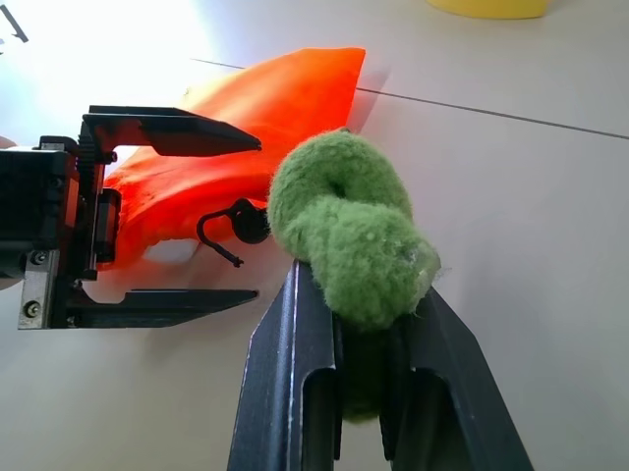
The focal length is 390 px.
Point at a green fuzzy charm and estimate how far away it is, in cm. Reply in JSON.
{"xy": [339, 203], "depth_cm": 7.8}
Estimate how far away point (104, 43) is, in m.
0.49
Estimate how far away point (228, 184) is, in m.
0.20
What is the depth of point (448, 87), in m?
0.27
